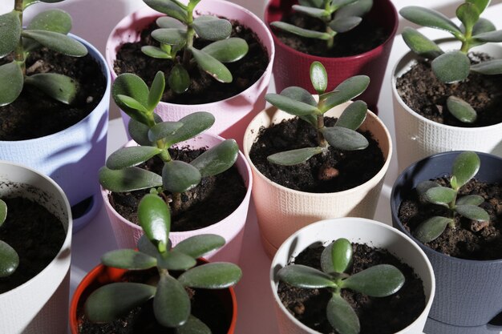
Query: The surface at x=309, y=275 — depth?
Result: 68.8 centimetres
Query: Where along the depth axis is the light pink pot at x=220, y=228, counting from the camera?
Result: 73.3 centimetres
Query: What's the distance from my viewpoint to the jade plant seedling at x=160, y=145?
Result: 73.1 centimetres
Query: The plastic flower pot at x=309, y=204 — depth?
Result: 75.7 centimetres
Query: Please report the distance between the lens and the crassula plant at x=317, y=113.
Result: 76.8 centimetres
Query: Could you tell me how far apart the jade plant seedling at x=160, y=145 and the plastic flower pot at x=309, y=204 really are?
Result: 11.5 centimetres
